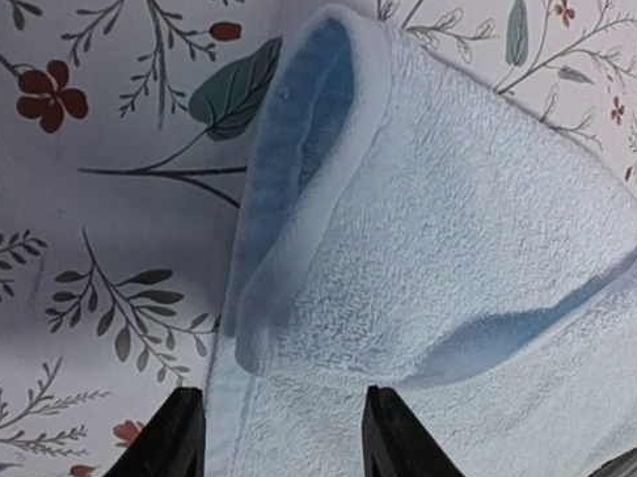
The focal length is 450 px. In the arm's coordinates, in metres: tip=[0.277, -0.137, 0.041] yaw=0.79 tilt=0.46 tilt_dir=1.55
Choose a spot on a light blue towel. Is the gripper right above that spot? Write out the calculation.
Light blue towel: at (434, 249)
Spot straight below the gripper: (256, 361)
Gap right in the picture ≈ 0.059 m
Gap up in the picture ≈ 0.024 m
Picture right, in the arm's axes = (cos(yaw), sin(yaw)) = (cos(0.79), sin(0.79)) = (0.704, 0.710)
Picture up, in the arm's axes = (-sin(yaw), cos(yaw)) = (-0.710, 0.704)
Move = gap right × picture right + gap up × picture up = 0.059 × (0.704, 0.710) + 0.024 × (-0.710, 0.704) = (0.024, 0.059) m
New position = tip + move = (0.277, -0.137) + (0.024, 0.059) = (0.301, -0.078) m
Length of the move = √(0.024² + 0.059²) = 0.064 m
Lined up (within 0.02 m)? 0.064 ≥ 0.02, so no
